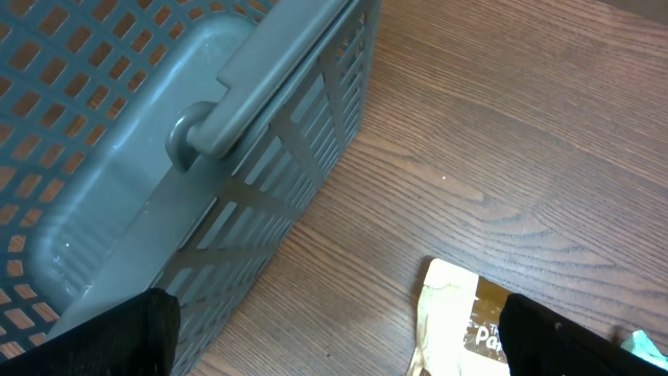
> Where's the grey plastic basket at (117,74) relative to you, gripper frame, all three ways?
22.6 cm left, 2.5 cm up and 29.3 cm forward.
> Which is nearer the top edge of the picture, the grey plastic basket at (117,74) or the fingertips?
The grey plastic basket at (117,74).
